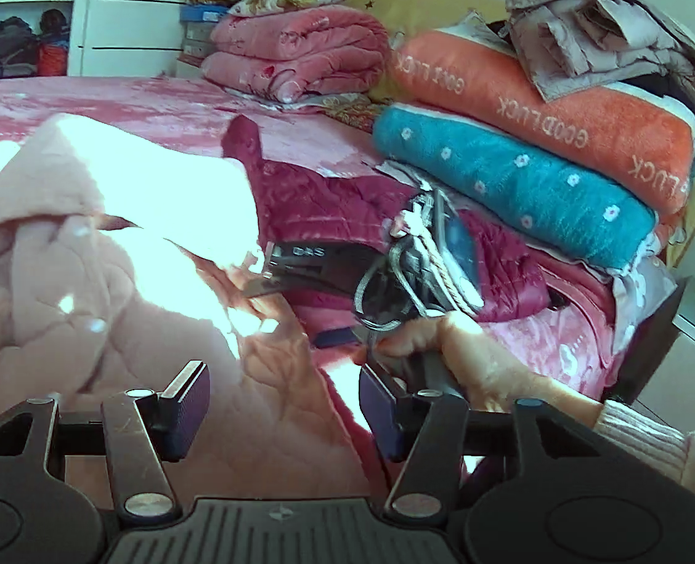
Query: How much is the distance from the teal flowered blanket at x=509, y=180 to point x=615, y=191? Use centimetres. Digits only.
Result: 18.7
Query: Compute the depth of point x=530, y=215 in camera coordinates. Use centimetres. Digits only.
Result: 69.7
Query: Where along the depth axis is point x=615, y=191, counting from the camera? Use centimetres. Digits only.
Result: 60.3
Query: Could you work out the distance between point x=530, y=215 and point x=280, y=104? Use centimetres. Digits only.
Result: 91.7
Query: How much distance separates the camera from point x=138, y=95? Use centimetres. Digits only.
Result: 121.4
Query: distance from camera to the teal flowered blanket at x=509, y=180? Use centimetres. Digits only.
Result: 71.9
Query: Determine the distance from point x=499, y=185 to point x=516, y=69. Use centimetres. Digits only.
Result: 21.1
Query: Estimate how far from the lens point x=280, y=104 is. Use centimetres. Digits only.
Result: 132.6
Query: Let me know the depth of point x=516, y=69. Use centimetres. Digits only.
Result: 69.4
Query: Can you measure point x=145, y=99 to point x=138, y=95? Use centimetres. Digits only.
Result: 6.7
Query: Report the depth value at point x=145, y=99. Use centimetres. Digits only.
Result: 117.7
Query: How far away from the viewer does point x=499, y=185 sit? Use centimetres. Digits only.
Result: 73.3
